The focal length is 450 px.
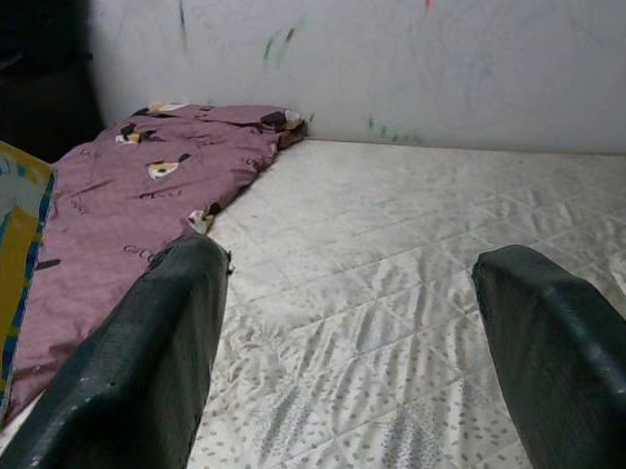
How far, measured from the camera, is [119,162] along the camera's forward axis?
125.0cm

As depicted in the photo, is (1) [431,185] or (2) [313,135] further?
(2) [313,135]

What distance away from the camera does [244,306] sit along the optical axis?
739 millimetres

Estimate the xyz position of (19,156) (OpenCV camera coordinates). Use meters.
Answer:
(-0.182, -0.049, 0.283)

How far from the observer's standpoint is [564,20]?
1.08 metres

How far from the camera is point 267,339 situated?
2.196 ft

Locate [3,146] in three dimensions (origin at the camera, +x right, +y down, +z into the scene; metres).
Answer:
(-0.187, -0.054, 0.277)

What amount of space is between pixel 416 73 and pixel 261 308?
2.774 feet

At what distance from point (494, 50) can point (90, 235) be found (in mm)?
1059

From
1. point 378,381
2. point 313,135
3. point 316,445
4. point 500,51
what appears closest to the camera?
point 316,445

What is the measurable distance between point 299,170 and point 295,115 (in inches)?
10.56

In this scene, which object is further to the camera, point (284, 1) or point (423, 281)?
point (284, 1)

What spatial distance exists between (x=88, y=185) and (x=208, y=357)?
3.914 feet

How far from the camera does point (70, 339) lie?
0.66 metres

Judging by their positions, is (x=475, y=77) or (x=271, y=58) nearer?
(x=475, y=77)

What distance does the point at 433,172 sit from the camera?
1.15m

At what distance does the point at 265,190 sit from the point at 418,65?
1.807 ft

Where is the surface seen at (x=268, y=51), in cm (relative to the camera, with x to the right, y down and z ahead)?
(-13.2, -54.0, 134.9)

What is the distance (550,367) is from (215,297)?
60 millimetres

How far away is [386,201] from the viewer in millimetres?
1027

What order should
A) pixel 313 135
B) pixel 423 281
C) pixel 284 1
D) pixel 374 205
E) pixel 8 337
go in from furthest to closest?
pixel 313 135, pixel 284 1, pixel 374 205, pixel 423 281, pixel 8 337

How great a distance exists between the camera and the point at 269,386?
1.950ft

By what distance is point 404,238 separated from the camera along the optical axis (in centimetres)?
89.1
